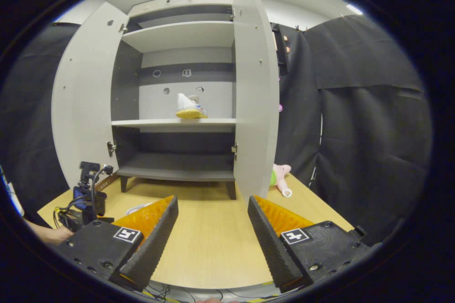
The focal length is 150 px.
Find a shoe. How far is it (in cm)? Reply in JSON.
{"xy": [190, 108], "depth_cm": 39.4}
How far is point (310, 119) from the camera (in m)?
0.926
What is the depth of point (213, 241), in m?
0.316
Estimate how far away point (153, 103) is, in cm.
69.5
